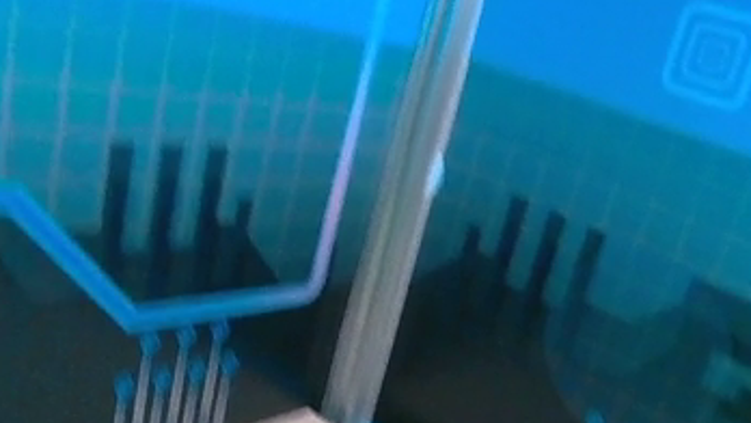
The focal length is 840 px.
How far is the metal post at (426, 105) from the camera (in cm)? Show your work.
Real size ~ 5.3 cm
Edge pixels: (402, 99), (454, 113)
Size in the image = sqrt((454 - 402)**2 + (113 - 99)**2) = 54 px
Depth = focal length * real size / size in the image = 840 * 5.3 / 54 = 82.4 cm
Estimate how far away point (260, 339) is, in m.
0.811
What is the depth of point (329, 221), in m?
0.819
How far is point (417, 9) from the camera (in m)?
0.797
